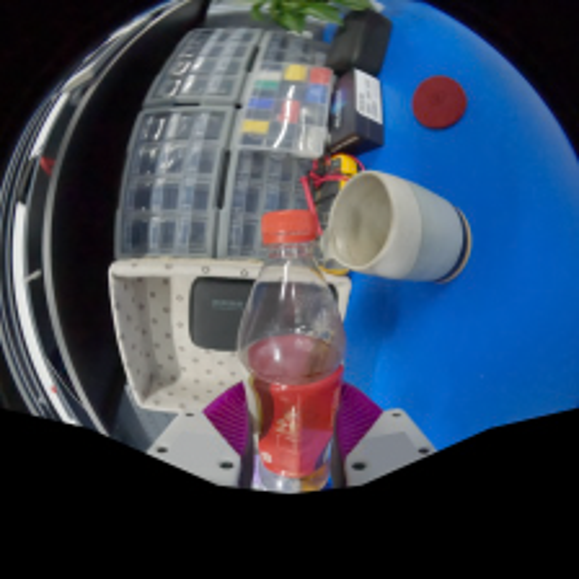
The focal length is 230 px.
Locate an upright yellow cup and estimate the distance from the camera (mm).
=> Upright yellow cup not visible
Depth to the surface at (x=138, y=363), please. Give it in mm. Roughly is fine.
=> About 293 mm
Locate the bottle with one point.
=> (x=293, y=350)
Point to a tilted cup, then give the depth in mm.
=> (x=394, y=228), 119 mm
